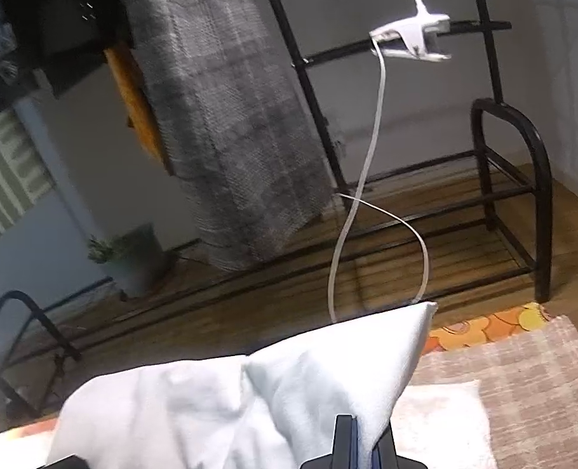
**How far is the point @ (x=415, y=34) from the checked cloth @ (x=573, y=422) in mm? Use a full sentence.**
The estimated distance from the checked cloth @ (x=573, y=422) to the point @ (x=415, y=34) is 505 mm.

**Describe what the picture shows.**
A white cloth is held up in front of a black metal rack with a grey plaid fabric hanging from it, a white clipped device with a cable, and a potted plant in the background.

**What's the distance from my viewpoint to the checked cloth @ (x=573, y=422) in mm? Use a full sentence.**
The camera depth at the checked cloth @ (x=573, y=422) is 190 mm.

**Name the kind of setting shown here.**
indoors, in a room

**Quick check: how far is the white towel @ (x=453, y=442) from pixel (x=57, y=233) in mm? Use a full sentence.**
The white towel @ (x=453, y=442) and pixel (x=57, y=233) sit about 1574 mm from each other.

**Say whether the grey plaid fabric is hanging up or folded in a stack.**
hanging up

